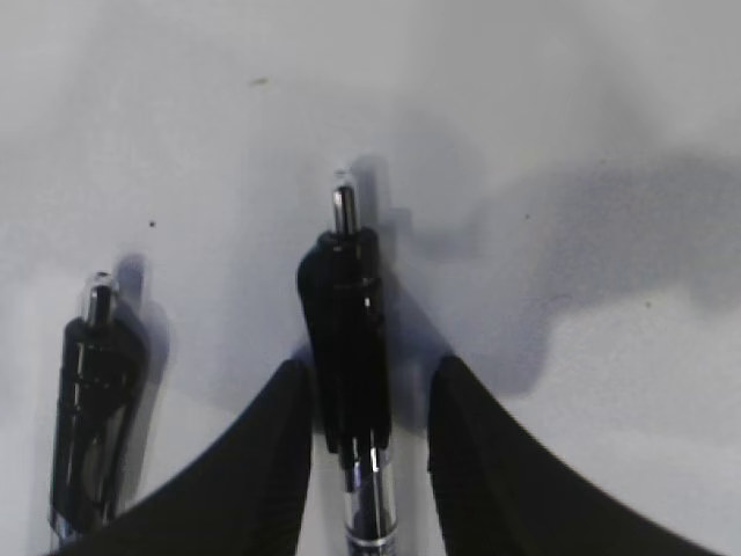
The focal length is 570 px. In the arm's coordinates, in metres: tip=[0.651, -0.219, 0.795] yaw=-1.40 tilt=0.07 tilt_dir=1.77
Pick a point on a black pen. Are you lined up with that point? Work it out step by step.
Black pen: at (353, 383)
Where the gripper would land: (367, 375)
Gap right in the picture ~ -0.002 m
Gap up in the picture ~ 0.005 m
Picture right, in the arm's axes = (cos(yaw), sin(yaw)) = (cos(-1.40), sin(-1.40)) = (0.170, -0.985)
Picture up, in the arm's axes = (-sin(yaw), cos(yaw)) = (0.985, 0.170)
Move = gap right * picture right + gap up * picture up = -0.002 * (0.170, -0.985) + 0.005 * (0.985, 0.170) = (0.005, 0.003) m
Goal = tip + move = (0.651, -0.219) + (0.005, 0.003) = (0.656, -0.216) m
Length of the move = sqrt(0.005**2 + 0.003**2) = 0.006 m
Lined up (within 0.02 m)? 0.006 < 0.02, so yes
